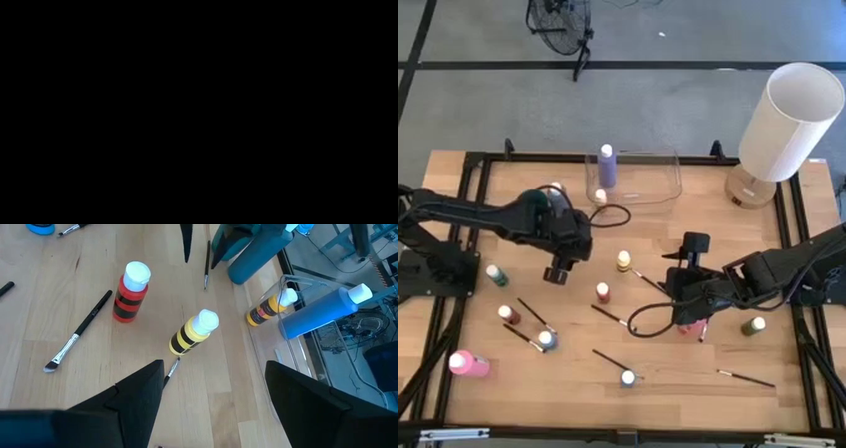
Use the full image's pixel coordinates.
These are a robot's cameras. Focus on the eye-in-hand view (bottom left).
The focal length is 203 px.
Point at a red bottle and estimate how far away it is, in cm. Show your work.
Position in the image: (131, 293)
Endpoints: (117, 288), (145, 295)
Apparent span = √((145 − 117)² + (295 − 288)²) = 29 px
Real span ≈ 3.3 cm
Distance = focal length × real span / apparent span = 203 × 3.3 / 29 = 23.1 cm
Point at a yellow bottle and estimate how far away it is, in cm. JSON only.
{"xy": [194, 332], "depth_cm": 25.2}
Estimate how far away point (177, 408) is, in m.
0.283
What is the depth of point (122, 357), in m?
0.275
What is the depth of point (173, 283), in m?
0.364
